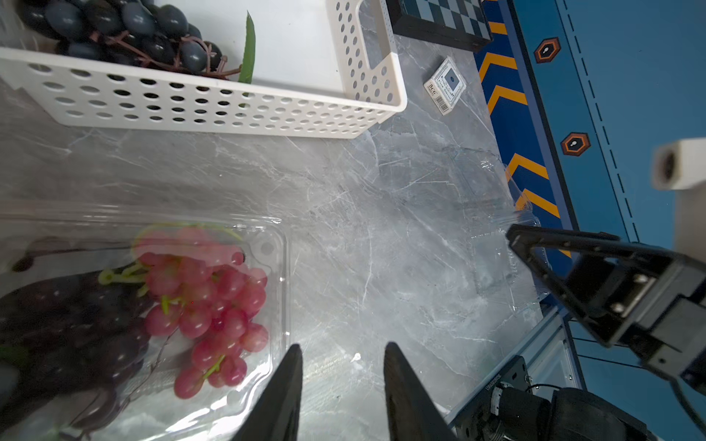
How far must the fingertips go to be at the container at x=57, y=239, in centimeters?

20.9

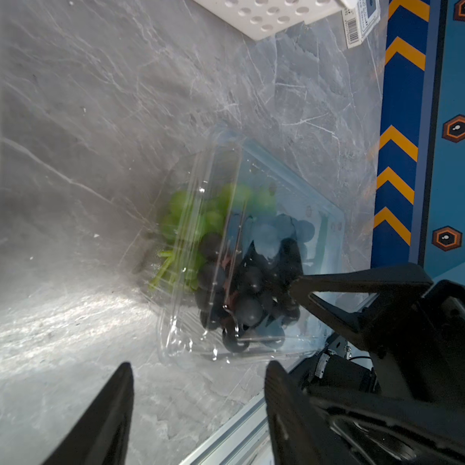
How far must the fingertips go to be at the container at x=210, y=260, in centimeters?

8.0

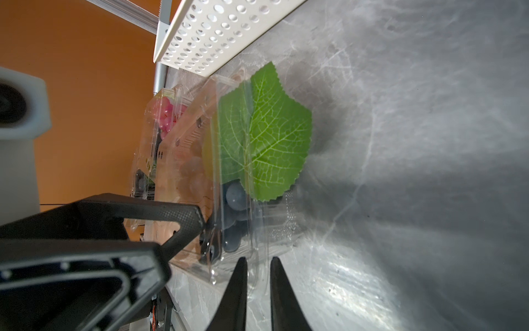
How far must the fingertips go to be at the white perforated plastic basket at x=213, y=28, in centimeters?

22.1

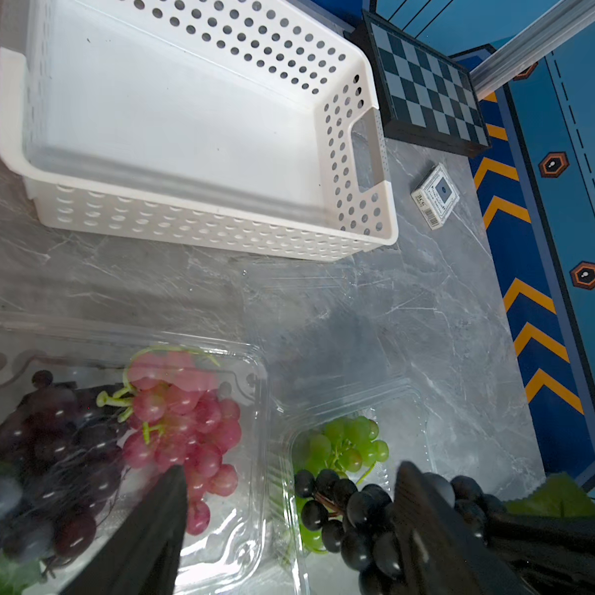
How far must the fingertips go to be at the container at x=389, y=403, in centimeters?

31.0

